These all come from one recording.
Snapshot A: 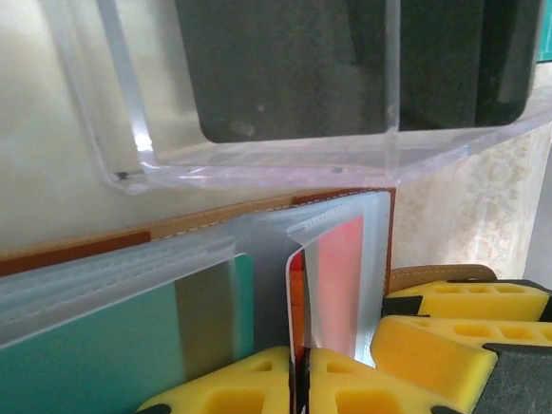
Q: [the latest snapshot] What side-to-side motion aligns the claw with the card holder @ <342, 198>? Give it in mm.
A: Right: 13 millimeters
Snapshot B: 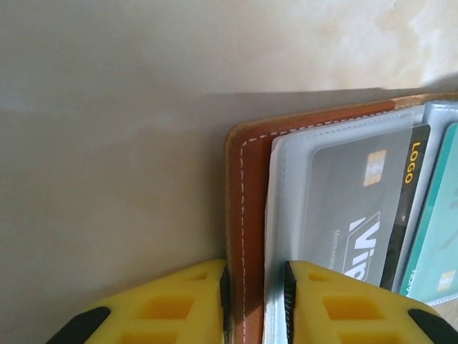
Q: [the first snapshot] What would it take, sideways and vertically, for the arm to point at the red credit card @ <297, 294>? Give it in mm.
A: Left: 1 millimeter, up: 18 millimeters
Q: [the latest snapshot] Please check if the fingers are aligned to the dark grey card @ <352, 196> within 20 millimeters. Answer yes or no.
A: No
